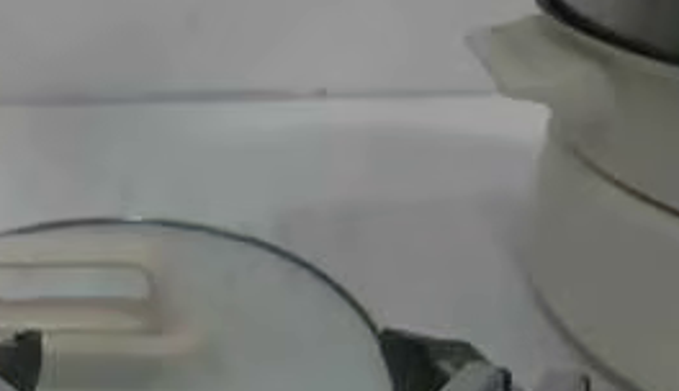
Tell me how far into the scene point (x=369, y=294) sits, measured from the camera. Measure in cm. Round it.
45 centimeters.

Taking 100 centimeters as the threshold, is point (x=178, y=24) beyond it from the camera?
No.

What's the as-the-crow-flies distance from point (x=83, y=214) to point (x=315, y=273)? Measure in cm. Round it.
16 centimeters.

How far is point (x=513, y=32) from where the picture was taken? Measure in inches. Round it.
16 inches.

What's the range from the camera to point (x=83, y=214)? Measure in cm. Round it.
51 centimeters.

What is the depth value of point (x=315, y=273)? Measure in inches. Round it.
18 inches.

